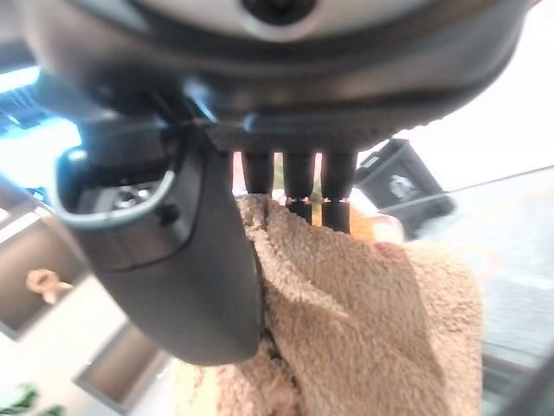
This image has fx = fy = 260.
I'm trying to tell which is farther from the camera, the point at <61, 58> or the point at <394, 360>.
the point at <394, 360>
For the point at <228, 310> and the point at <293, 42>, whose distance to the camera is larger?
It would be the point at <228, 310>.
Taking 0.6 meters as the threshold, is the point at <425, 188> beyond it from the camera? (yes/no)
yes
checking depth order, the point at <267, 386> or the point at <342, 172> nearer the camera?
The point at <267, 386> is in front.
